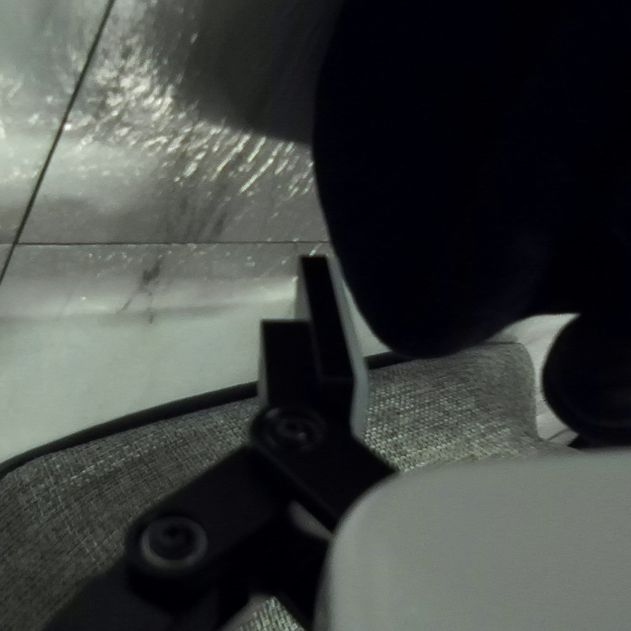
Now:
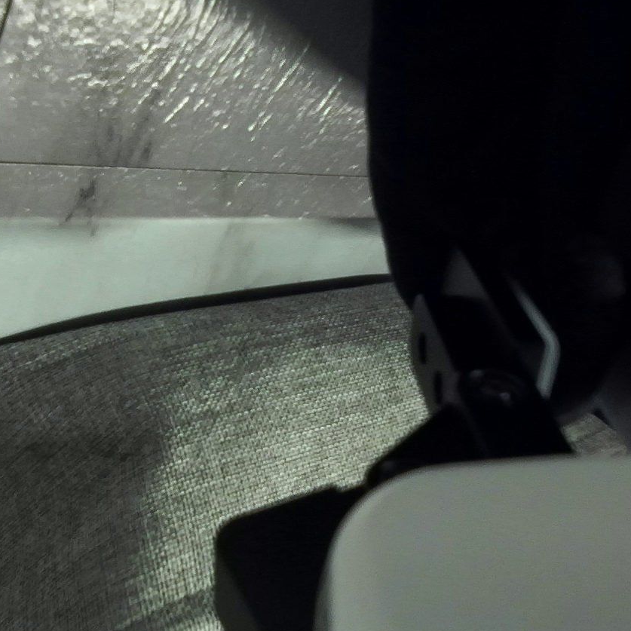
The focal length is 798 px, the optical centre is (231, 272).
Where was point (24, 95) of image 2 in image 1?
[95, 163]
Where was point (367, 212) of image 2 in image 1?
hidden
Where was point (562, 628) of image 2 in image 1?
on the gripper
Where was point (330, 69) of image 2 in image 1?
hidden
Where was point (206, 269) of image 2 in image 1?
hidden
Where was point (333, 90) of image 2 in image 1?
hidden
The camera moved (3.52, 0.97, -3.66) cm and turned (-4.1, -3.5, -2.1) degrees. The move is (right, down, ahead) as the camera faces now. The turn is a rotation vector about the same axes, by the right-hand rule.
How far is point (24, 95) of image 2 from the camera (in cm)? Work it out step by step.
In image 1: (95, 163)
Lens distortion: small
With the camera's turn undone = (95, 163) rotated by (4.1, 3.5, 2.1) degrees = (148, 101)
Shift in x = 148 - 24 = 124 px
Pixels from centre = 148 - 231 = -83 px
Depth = (focal length · move right - pixels from centre · move ahead) / shift = (798 · 3.52 - (-83) · (-3.66)) / 124 = (2808.96 - 303.78) / 124 = 2505.18 / 124 = 20.2 cm
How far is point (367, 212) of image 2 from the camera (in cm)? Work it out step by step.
In image 1: hidden, so can't triangulate
Estimated depth ≈ 32.8 cm
